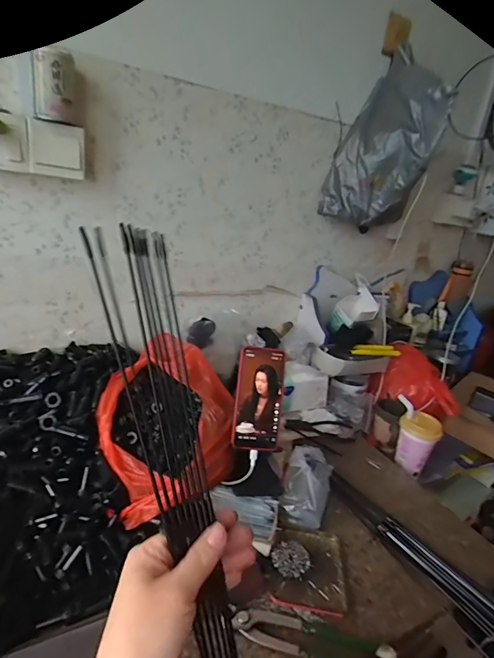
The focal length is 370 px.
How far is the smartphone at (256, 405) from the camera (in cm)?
60.1
